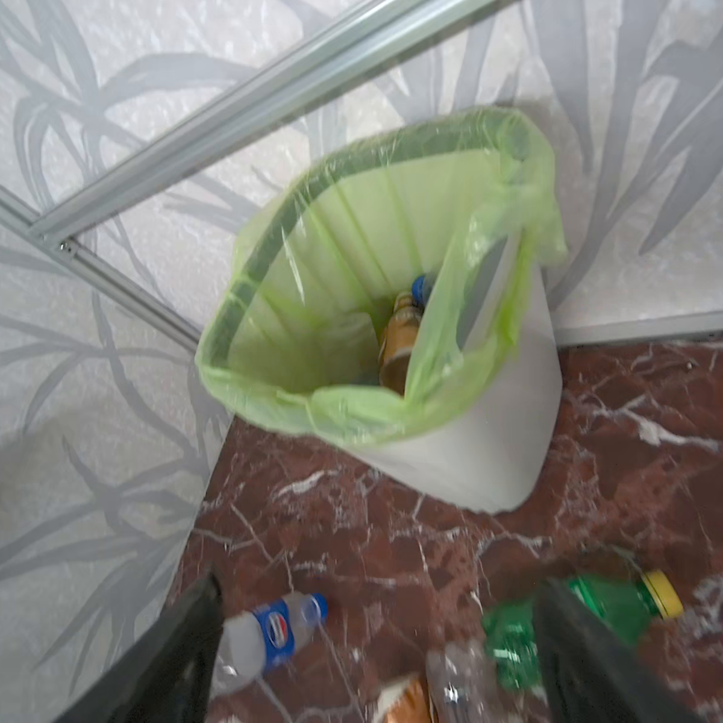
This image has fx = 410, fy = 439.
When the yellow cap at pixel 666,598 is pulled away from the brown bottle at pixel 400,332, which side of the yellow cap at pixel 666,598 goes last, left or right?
Left.
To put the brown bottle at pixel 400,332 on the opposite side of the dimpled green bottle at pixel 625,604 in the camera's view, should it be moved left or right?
Right.
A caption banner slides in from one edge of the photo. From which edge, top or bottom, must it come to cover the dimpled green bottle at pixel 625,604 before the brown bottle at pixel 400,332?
Bottom.
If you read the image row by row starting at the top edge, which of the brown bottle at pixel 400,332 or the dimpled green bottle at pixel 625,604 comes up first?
The brown bottle.
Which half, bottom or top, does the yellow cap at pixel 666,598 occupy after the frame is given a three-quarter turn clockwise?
Top.
